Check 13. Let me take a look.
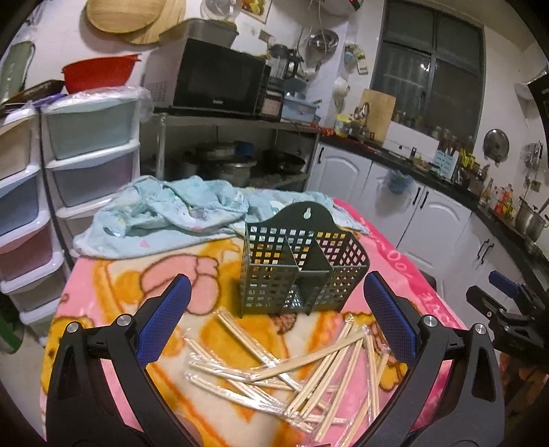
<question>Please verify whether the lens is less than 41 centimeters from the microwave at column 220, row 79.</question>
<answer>no</answer>
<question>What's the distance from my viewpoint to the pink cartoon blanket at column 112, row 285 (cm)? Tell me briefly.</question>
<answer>The depth is 26.2 centimeters.</answer>
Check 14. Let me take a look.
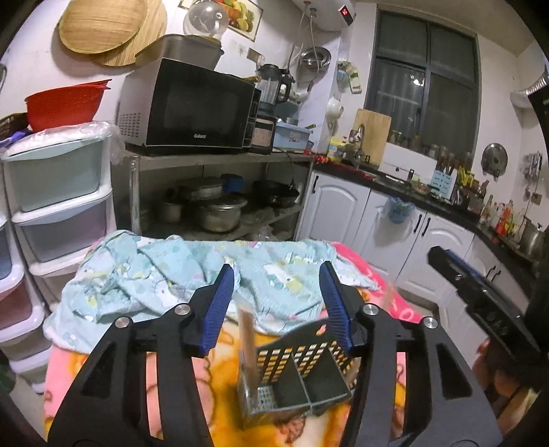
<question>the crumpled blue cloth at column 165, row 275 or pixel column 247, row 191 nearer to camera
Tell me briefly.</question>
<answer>The crumpled blue cloth at column 165, row 275 sits closer.</answer>
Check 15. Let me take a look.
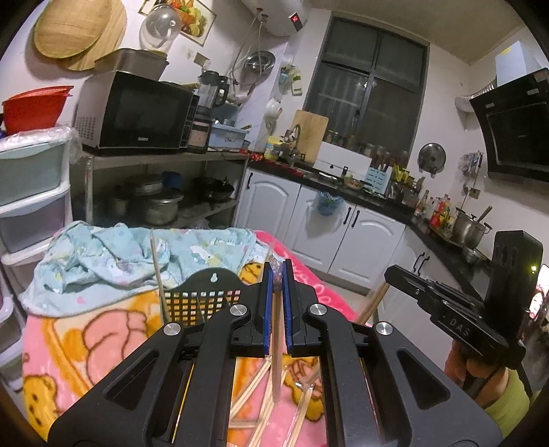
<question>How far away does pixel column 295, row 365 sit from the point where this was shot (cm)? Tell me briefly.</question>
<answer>33.7 centimeters or so.</answer>
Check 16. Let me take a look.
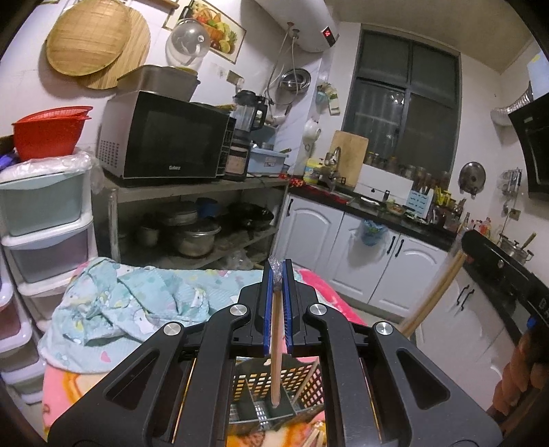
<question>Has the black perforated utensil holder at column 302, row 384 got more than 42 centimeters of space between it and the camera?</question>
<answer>no</answer>
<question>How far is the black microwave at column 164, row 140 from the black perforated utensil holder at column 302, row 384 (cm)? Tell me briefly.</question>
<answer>About 69.6 centimeters.</answer>
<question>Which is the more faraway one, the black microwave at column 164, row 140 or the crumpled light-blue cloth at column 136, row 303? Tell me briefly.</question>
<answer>Probably the black microwave.</answer>
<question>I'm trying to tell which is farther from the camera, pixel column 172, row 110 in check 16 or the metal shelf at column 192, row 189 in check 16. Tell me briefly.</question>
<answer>The farther one is the metal shelf at column 192, row 189 in check 16.</answer>
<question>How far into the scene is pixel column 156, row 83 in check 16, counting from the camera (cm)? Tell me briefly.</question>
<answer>It's roughly 45.7 centimeters from the lens.</answer>
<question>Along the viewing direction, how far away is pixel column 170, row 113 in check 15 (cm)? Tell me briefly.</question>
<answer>It's roughly 68.3 centimeters from the lens.</answer>
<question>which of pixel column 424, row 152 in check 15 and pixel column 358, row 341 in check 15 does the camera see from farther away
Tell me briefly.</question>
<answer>I think pixel column 424, row 152 in check 15.</answer>
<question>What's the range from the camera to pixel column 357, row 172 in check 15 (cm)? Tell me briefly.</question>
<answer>About 182.8 centimeters from the camera.</answer>
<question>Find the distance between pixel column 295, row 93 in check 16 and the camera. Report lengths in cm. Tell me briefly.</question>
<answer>I'd say 150.0 centimeters.</answer>
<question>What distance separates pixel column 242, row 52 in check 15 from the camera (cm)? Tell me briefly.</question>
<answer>Roughly 134.2 centimeters from the viewpoint.</answer>
